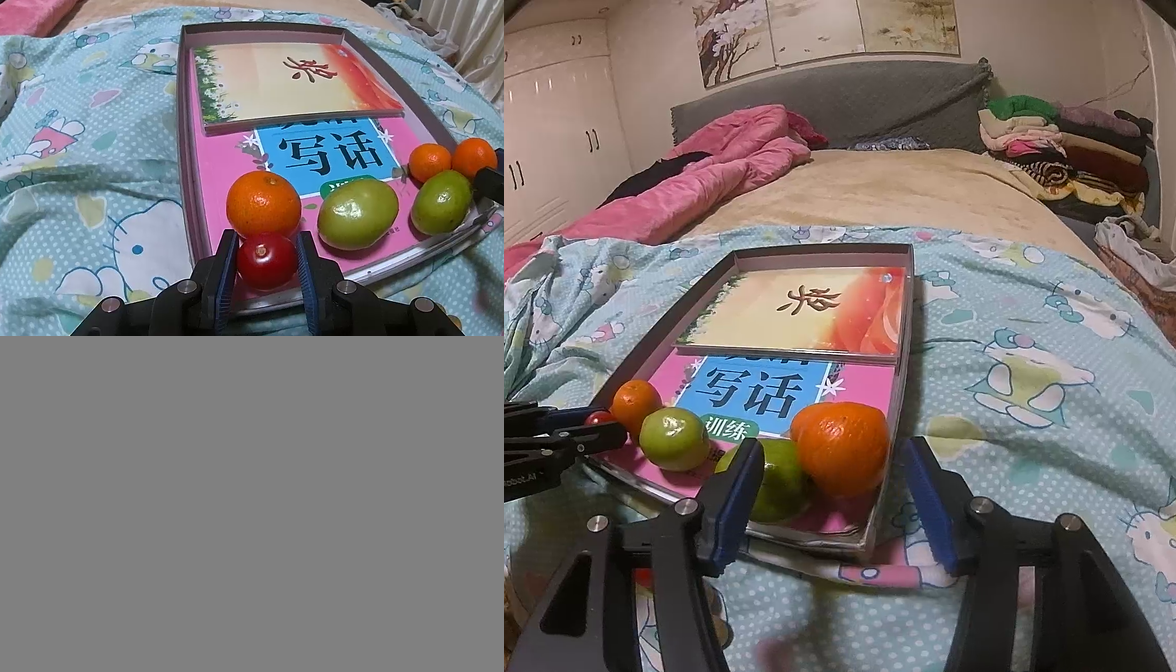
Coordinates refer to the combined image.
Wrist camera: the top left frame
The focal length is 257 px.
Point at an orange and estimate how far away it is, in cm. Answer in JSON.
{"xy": [263, 202], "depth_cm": 12.6}
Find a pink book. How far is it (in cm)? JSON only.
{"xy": [213, 195], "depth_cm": 16.3}
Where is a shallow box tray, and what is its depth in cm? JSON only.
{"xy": [389, 72], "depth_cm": 26.1}
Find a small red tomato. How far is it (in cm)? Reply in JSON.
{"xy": [266, 259], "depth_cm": 10.4}
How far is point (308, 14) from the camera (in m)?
0.384
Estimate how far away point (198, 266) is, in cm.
8.9
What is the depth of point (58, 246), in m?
0.122
